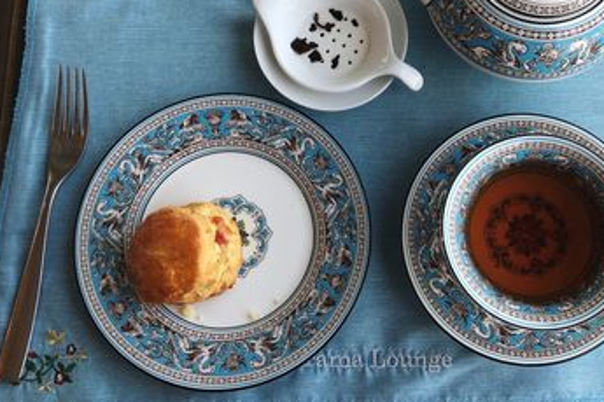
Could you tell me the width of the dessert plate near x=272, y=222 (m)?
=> Maybe 0.163 m.
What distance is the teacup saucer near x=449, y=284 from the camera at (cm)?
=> It's 54.9 cm away.
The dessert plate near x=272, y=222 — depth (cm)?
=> I'd estimate 58.0 cm.
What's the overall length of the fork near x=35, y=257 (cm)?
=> Probably 17.9 cm.
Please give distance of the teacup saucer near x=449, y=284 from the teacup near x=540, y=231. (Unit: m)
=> It's about 0.061 m.
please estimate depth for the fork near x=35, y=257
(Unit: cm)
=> Depth: 57.3 cm.
